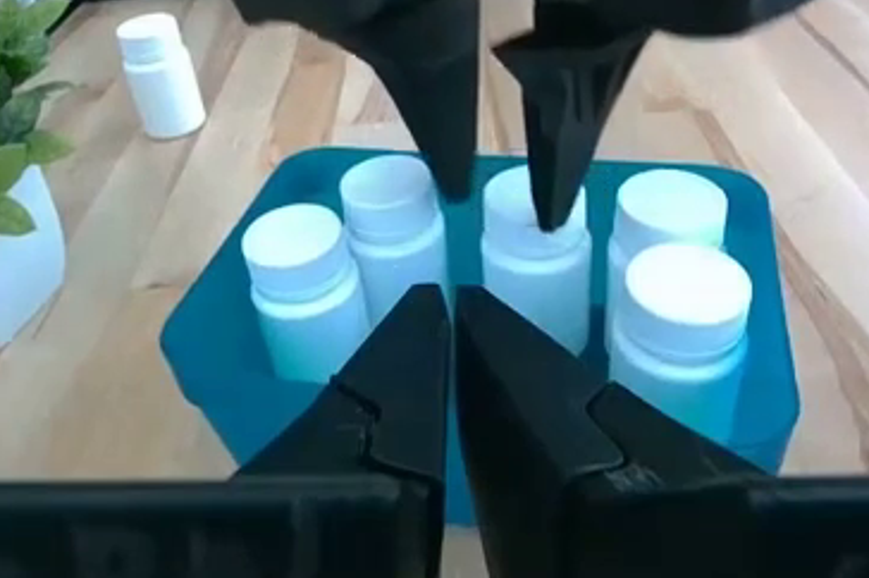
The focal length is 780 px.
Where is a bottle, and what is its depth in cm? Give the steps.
Position in the image: (533, 259)
Endpoints: (480, 257), (587, 260)
Span in pixels = sqrt((587 - 480)**2 + (260 - 257)**2) = 107 px
Physical span ~ 3.7 cm
Distance = focal length * physical span / span in pixels = 780 * 3.7 / 107 = 27.0 cm
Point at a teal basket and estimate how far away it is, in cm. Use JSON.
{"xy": [247, 402], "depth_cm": 23.6}
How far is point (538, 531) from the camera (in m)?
0.07
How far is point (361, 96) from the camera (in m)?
0.51
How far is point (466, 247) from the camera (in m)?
0.34
